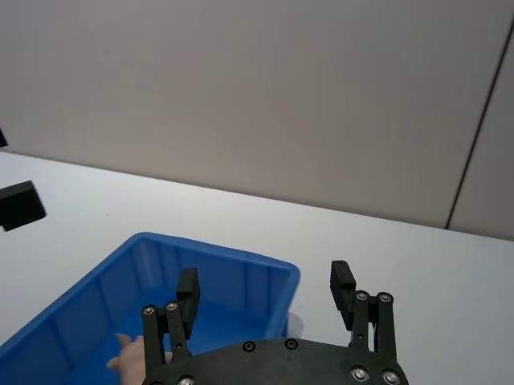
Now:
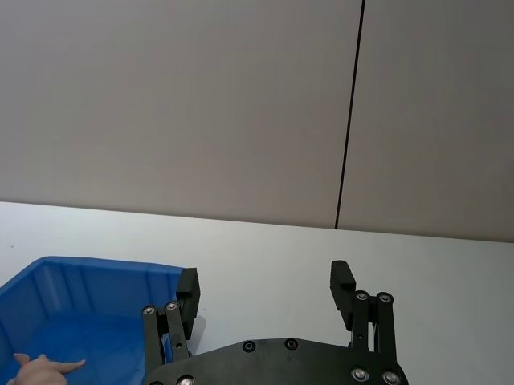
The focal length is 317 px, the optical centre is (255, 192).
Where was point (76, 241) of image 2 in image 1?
[164, 214]
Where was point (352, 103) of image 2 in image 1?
[499, 79]
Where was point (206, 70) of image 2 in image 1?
[315, 37]
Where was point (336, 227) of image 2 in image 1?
[446, 227]
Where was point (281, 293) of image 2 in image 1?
hidden
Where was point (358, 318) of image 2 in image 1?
on the gripper
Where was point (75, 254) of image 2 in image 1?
[163, 228]
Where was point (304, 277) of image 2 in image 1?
[414, 285]
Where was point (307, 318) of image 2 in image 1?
[423, 337]
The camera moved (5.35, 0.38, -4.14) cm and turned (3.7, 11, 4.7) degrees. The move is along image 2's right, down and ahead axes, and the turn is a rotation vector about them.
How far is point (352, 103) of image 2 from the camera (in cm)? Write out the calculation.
Match in image 1: (499, 79)
Lens distortion: small
Without the rotation = (499, 79) rotated by (-3.7, -11, -4.7) degrees = (402, 98)
Shift in x = 402 - 352 = 50 px
Pixels from centre = 402 - 255 = 147 px
Depth = (focal length × move right - pixels from centre × move ahead) / shift = (317 × 5.35 - 147 × (-4.14)) / 50 = (1695.95 - (-608.58)) / 50 = 2304.53 / 50 = 46.1 cm
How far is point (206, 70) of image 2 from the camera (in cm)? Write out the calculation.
Match in image 1: (315, 37)
Lens distortion: small
Without the rotation = (315, 37) rotated by (-3.7, -11, -4.7) degrees = (241, 62)
Shift in x = 241 - 206 = 35 px
Pixels from centre = 241 - 255 = -14 px
Depth = (focal length × move right - pixels from centre × move ahead) / shift = (317 × 5.35 - (-14) × (-4.14)) / 35 = (1695.95 - 57.96) / 35 = 1637.99 / 35 = 46.8 cm
